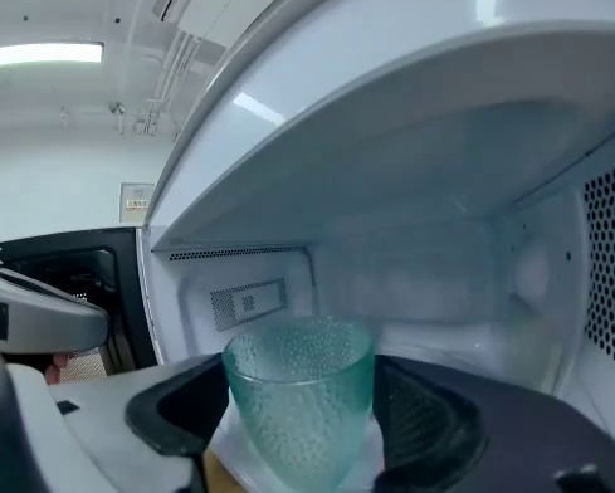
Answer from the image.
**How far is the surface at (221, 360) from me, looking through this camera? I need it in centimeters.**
around 7.3 cm

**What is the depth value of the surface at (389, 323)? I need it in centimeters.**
around 28.4 cm

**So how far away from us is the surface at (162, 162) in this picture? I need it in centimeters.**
around 219.7 cm

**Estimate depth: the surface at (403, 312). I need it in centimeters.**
around 27.5 cm

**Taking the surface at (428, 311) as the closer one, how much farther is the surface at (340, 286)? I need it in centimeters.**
around 8.9 cm

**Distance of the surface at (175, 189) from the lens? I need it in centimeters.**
around 7.9 cm

